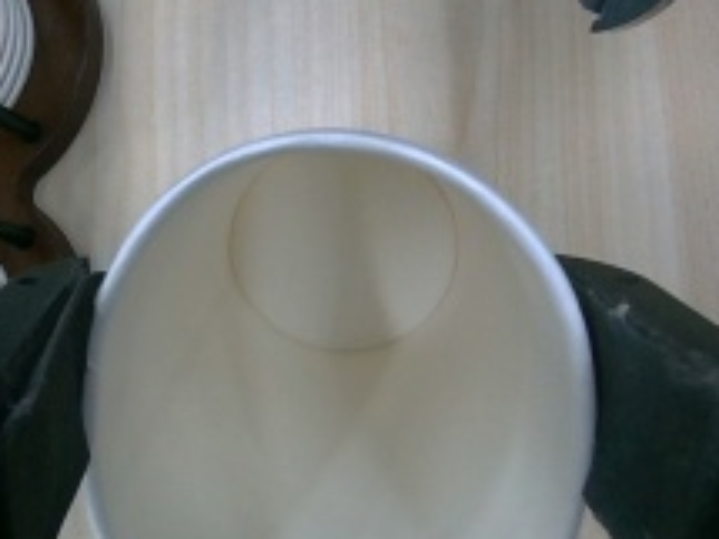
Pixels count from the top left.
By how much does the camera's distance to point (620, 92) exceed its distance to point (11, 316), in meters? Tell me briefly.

Behind point (11, 316), at a greater camera distance, sits point (620, 92), by 0.138 meters.

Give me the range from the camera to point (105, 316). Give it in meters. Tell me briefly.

Point (105, 316) has a depth from the camera of 0.087 meters.

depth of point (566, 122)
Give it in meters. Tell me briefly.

Looking through the camera, point (566, 122) is about 0.216 meters away.

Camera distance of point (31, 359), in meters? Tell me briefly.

From the viewpoint of this photo, point (31, 359) is 0.072 meters away.

